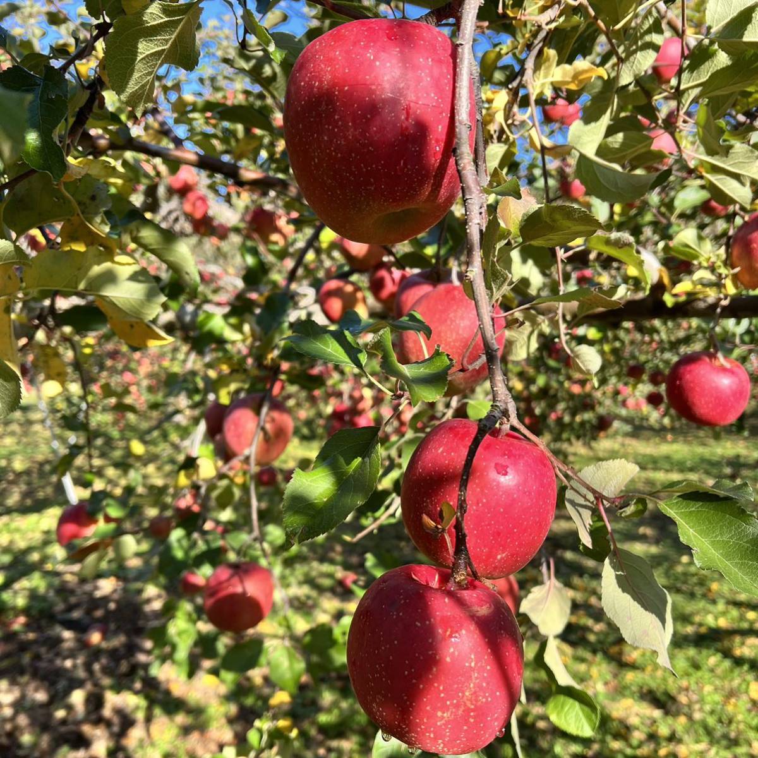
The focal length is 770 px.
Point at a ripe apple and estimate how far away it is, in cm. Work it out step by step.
Location: (375, 129)
Endpoints: (372, 19), (378, 244)
Span in the image = √((378 - 372)² + (244 - 19)²) = 225 px
Physical span ≈ 9.1 cm
Distance = focal length × physical span / span in the image = 770 × 9.1 / 225 = 31.1 cm
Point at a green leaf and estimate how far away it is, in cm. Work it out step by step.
Location: (95, 280)
Endpoints: (30, 263), (163, 298)
Span in the image = √((163 - 30)² + (298 - 263)²) = 138 px
Physical span ≈ 6.5 cm
Distance = focal length × physical span / span in the image = 770 × 6.5 / 138 = 36.3 cm
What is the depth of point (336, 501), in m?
0.305
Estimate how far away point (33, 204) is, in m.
0.346
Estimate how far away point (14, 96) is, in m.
0.296
